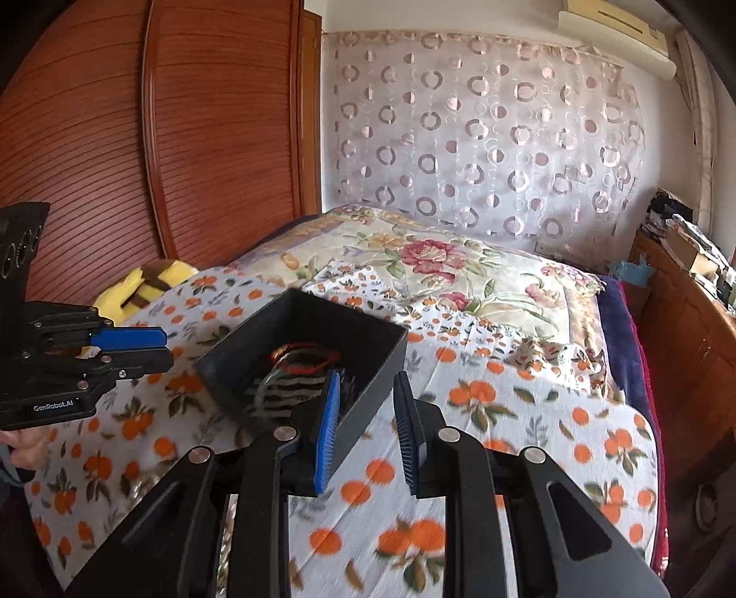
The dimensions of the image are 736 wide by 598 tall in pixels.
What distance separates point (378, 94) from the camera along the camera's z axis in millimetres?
1612

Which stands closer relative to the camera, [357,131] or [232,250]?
[232,250]

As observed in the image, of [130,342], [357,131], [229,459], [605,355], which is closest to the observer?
[229,459]

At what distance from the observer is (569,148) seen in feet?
4.07

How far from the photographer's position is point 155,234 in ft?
2.36

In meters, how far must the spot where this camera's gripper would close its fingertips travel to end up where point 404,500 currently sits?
0.10

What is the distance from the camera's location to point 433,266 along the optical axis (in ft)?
3.33

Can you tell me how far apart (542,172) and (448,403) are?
189.4 centimetres

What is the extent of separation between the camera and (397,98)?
5.189 feet

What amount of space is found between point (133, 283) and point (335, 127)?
79.23 inches

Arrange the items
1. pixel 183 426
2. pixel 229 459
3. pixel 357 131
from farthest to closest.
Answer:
pixel 357 131, pixel 183 426, pixel 229 459

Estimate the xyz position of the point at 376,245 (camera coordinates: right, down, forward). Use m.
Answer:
(0.038, -0.265, 1.137)

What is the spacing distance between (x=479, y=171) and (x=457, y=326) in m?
1.44

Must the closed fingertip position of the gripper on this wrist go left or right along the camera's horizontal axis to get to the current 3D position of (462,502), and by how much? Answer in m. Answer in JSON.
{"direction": "right", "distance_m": 0.021}

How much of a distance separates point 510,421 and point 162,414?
32.1 centimetres

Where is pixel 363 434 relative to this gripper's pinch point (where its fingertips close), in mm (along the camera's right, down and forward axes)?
(-4, 61, 80)

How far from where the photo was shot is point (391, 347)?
23.3 centimetres

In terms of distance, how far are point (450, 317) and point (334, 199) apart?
1845mm

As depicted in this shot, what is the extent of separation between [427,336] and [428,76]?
1815mm

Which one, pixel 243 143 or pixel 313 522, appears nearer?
pixel 313 522

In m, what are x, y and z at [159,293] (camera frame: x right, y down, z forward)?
(-0.459, -0.037, 0.506)

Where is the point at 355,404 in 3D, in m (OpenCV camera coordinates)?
(-0.007, 0.058, 0.169)

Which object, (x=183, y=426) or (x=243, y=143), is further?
(x=243, y=143)

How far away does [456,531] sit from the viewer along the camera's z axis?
4.4cm

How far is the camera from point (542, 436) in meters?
0.19

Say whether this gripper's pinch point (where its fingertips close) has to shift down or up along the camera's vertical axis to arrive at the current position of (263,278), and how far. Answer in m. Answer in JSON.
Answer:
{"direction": "up", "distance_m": 0.134}

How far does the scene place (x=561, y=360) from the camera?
53.1 cm
